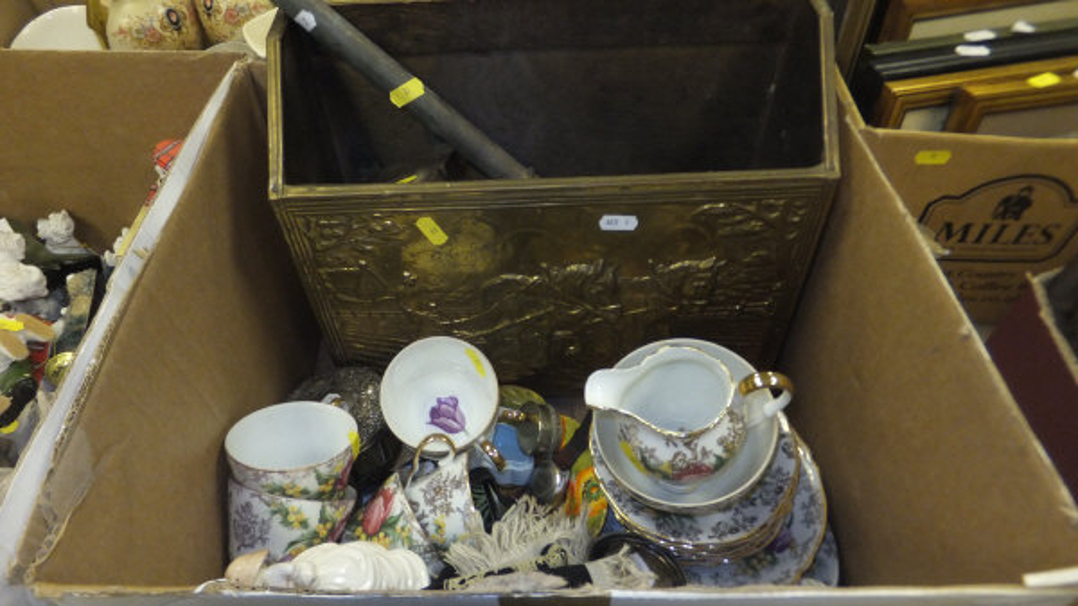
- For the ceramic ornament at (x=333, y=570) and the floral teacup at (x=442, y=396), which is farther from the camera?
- The floral teacup
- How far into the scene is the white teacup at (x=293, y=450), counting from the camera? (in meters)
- 0.610 m
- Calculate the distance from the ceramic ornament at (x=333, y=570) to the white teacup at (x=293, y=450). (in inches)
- 5.6 in
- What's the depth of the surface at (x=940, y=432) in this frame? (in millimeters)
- 491 mm
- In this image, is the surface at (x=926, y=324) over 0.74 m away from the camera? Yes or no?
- No
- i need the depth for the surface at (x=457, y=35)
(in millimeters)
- 668 mm
